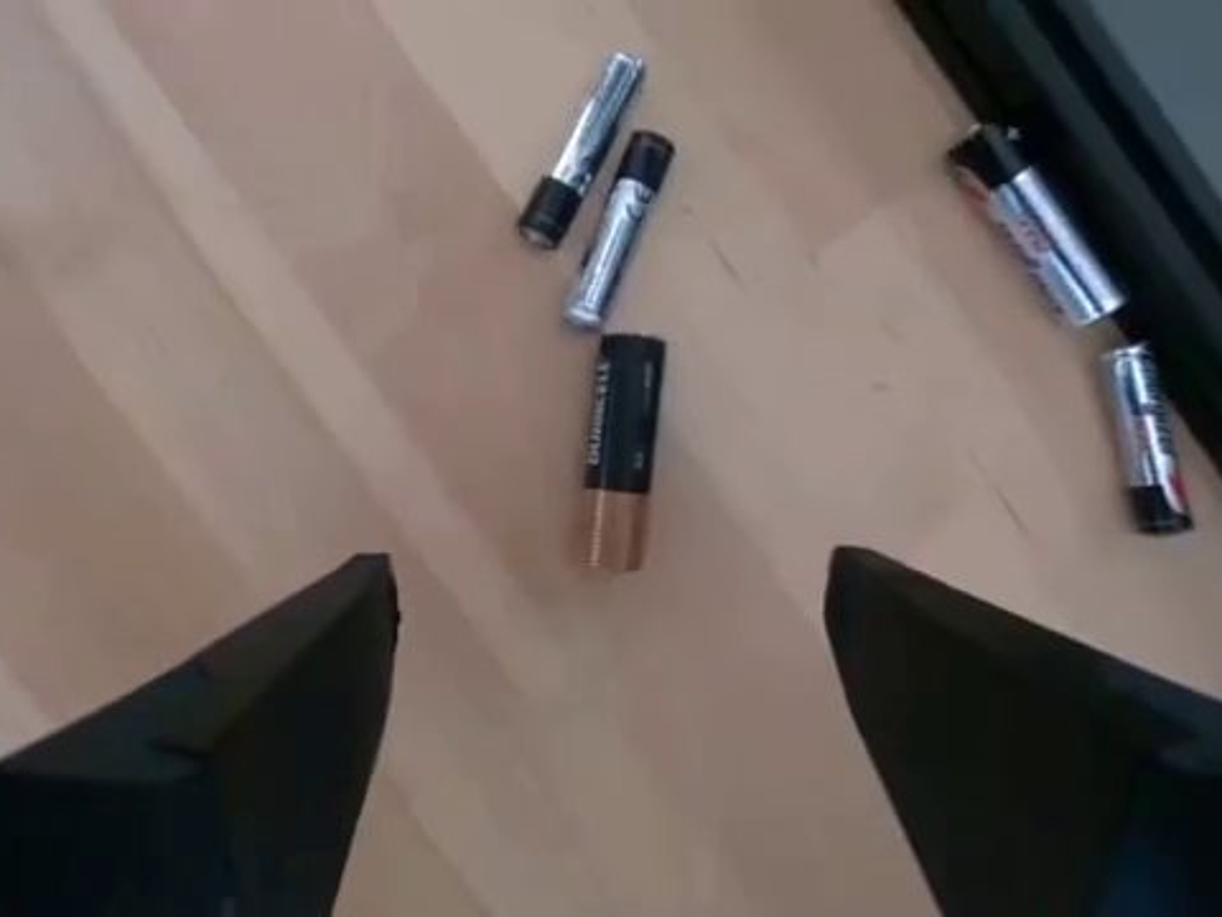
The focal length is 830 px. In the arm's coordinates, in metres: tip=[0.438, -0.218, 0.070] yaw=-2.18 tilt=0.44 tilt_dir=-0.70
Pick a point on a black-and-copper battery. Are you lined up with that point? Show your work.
Black-and-copper battery: pixel (619, 447)
Going straight down, the gripper lands at: (571, 570)
Error right in the picture ≈ 0.009 m
Error up in the picture ≈ 0.026 m
Picture right, in the arm's axes = (cos(yaw), sin(yaw)) = (cos(-2.18), sin(-2.18)) = (-0.572, -0.820)
Picture up, in the arm's axes = (-sin(yaw), cos(yaw)) = (0.820, -0.572)
Move = error right × picture right + error up × picture up = 0.009 × (-0.572, -0.820) + 0.026 × (0.820, -0.572) = (0.016, -0.022) m
Target = tip + move = (0.438, -0.218) + (0.016, -0.022) = (0.454, -0.240) m
Length of the move = √(0.016² + (-0.022)²) = 0.027 m
Lined up (within 0.02 m)? 0.027 ≥ 0.02, so no
